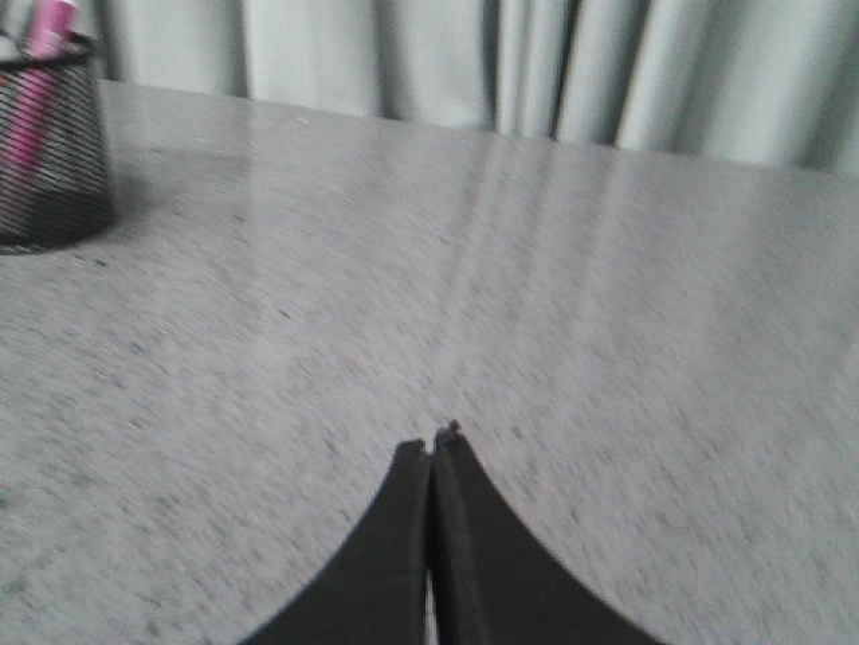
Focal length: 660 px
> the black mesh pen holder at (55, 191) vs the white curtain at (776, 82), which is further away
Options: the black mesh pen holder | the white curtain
the white curtain
